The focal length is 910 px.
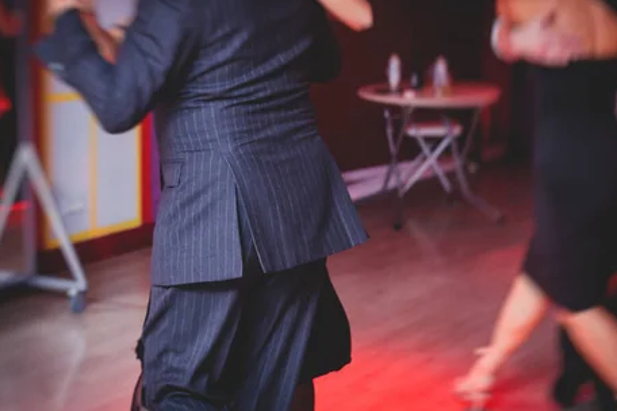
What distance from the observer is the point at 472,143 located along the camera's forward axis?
8166 millimetres

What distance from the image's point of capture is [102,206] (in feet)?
16.0

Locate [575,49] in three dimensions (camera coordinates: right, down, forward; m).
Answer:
(0.77, -0.45, 2.60)

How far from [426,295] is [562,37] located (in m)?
2.13

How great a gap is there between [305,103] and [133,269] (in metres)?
3.02

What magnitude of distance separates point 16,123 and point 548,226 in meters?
2.73

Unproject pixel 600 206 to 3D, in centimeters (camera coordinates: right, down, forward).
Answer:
(87, 0, 270)

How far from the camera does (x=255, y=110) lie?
1788 mm

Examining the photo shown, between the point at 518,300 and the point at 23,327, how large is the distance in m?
2.10

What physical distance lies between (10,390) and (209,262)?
1.82 m

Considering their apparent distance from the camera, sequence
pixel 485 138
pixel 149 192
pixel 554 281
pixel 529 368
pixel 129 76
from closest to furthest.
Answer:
pixel 129 76 < pixel 554 281 < pixel 529 368 < pixel 149 192 < pixel 485 138

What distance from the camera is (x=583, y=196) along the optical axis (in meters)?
2.69

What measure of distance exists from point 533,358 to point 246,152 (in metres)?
2.34

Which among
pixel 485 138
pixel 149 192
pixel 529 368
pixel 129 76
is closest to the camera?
pixel 129 76

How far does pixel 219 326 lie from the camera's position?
1.82m

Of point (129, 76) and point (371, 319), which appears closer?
point (129, 76)

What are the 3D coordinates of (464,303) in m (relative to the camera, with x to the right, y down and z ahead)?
(0.76, 0.48, 4.40)

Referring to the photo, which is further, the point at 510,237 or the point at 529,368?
the point at 510,237

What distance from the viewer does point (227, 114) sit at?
69.2 inches

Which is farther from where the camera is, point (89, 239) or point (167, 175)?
point (89, 239)

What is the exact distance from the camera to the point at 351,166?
285 inches

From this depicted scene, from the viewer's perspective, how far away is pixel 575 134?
8.72 ft

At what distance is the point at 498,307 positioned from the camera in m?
4.36
